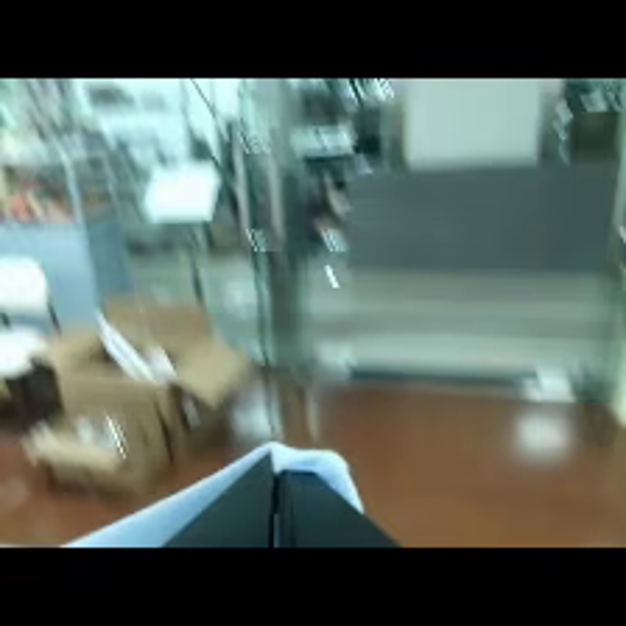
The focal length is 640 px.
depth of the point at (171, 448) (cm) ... 211.6
